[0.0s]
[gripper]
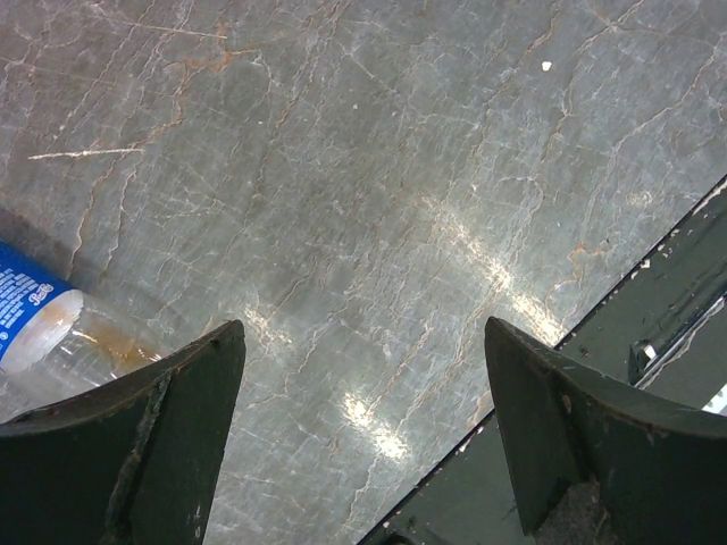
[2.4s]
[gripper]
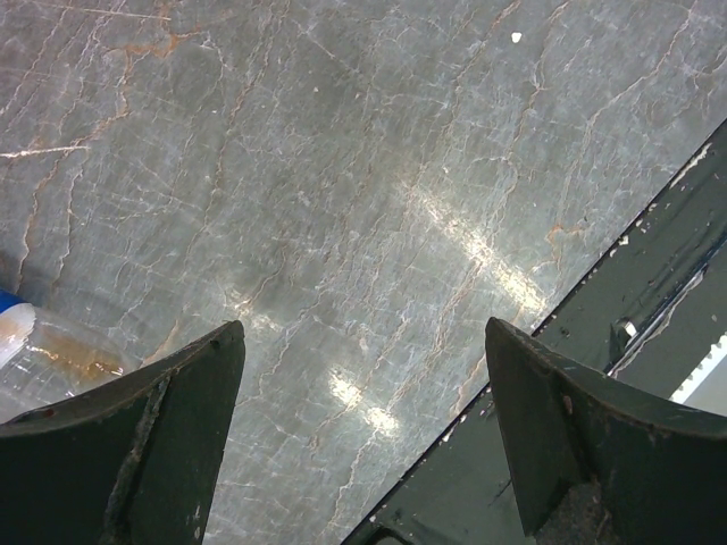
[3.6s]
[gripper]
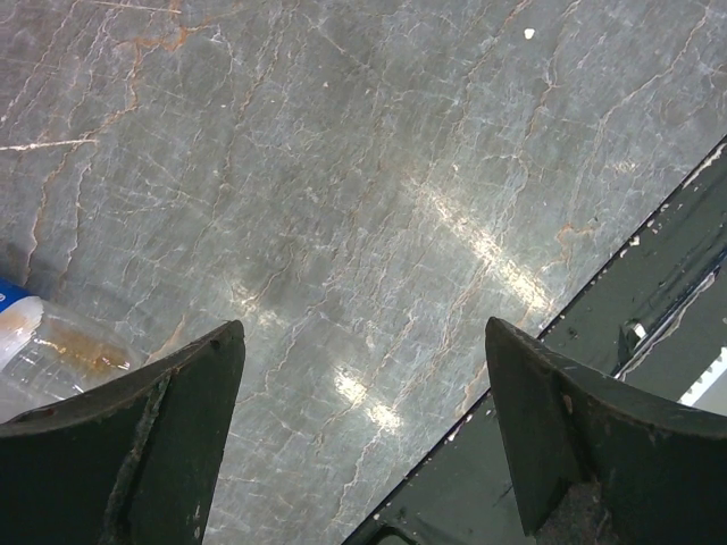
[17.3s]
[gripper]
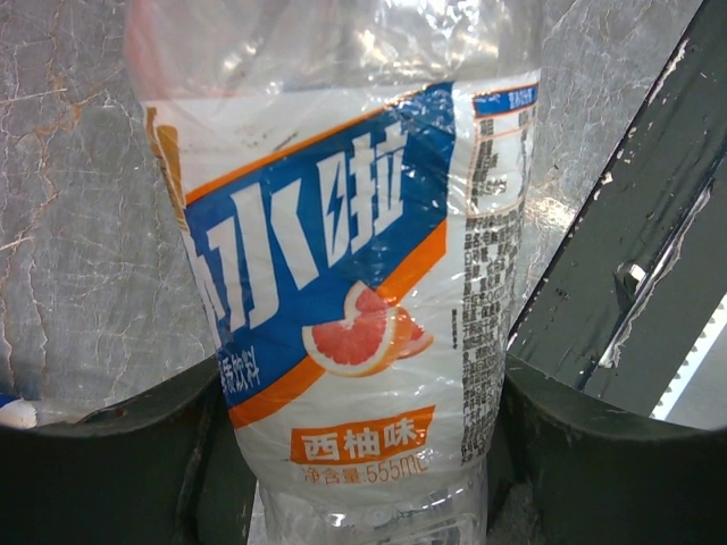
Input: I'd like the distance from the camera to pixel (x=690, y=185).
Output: 28.2 cm.
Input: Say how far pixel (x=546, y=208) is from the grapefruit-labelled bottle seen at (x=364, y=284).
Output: 24.7 cm.
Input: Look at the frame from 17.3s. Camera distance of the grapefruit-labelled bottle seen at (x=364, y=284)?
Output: 6.4 cm.
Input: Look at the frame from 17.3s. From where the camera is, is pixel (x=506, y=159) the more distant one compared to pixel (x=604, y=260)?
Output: No.
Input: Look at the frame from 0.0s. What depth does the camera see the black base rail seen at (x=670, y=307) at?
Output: 32.5 cm.
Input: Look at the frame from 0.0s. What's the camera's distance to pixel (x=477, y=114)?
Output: 30.2 cm.
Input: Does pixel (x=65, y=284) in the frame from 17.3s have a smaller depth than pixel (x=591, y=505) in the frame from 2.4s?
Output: No.
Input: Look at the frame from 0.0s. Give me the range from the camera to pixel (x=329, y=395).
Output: 30.2 cm.
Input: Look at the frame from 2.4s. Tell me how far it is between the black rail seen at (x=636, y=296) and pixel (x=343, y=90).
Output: 25.1 cm.
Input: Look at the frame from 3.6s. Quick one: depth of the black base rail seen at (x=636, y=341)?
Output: 31.7 cm.
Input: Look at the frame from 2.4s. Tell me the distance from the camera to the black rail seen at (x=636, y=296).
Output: 31.9 cm.
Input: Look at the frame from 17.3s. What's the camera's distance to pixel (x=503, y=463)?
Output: 9.6 cm.
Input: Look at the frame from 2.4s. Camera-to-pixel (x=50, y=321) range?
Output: 26.5 cm.
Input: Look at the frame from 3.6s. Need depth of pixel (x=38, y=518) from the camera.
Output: 6.0 cm.
